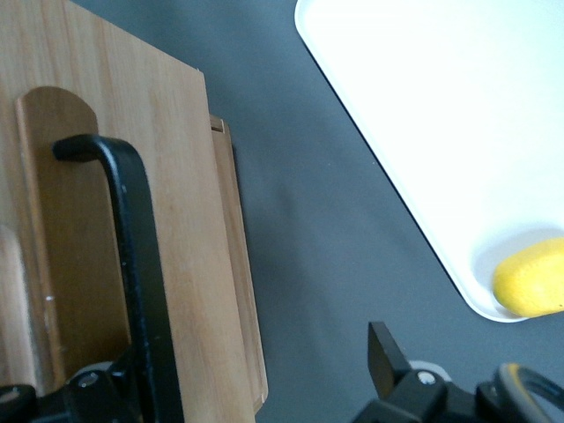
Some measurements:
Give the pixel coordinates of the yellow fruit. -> [529, 278]
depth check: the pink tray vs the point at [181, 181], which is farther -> Pink tray not visible.
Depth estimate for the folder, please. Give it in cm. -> Folder not visible.
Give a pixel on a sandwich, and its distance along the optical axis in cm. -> Not in this picture.
